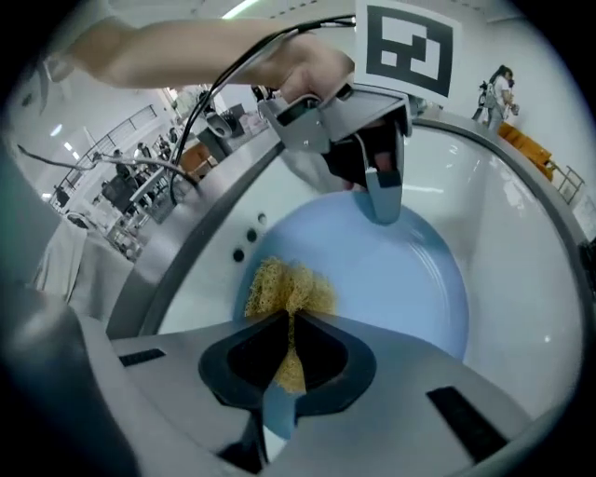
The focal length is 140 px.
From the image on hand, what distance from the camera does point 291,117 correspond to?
0.351ft

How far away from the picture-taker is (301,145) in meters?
0.124
